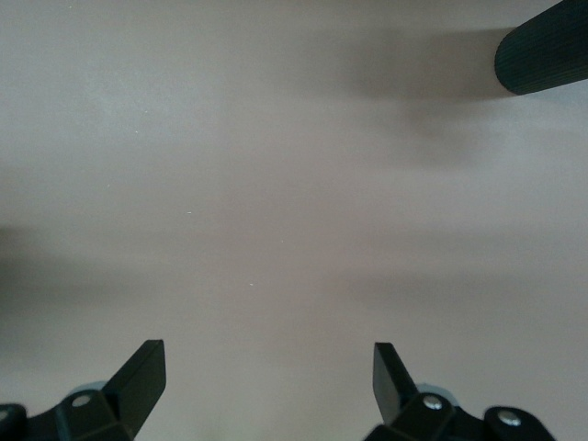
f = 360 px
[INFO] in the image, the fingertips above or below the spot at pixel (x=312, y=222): Below
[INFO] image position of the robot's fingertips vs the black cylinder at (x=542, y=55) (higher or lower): Lower
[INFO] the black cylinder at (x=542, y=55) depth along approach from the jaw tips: 25.9 cm
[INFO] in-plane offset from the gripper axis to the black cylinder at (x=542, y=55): Right 29.2 cm, up 21.9 cm
